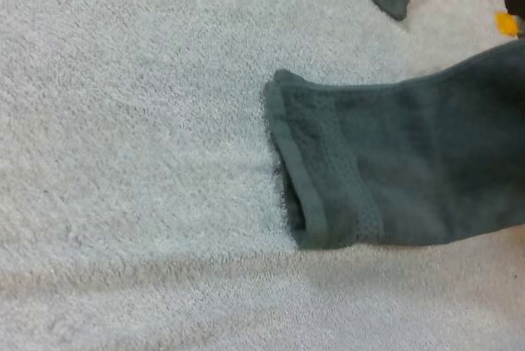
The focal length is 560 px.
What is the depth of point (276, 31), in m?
0.39
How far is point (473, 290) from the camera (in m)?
0.48
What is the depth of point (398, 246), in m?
0.43
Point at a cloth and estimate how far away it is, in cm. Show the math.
Pixel: (440, 157)
Edge pixels: (424, 77), (445, 241)
Size in the image = sqrt((445 - 424)^2 + (241 - 77)^2) = 165 px
True size ≈ 13.2 cm
Distance from the camera = focal length * true size / size in the image = 560 * 13.2 / 165 = 44.8 cm
